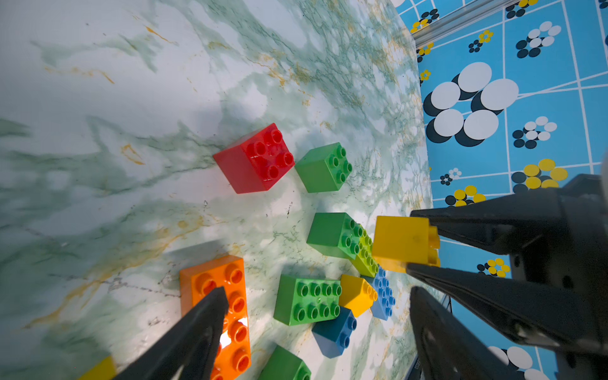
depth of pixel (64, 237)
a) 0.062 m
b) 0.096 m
b
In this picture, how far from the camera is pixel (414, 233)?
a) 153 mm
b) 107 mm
a
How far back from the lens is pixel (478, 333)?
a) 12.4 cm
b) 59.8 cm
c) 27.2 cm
b
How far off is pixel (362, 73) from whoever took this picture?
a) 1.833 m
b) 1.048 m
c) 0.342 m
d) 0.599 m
c
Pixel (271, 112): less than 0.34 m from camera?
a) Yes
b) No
a
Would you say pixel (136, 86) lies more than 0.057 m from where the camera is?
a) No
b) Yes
b
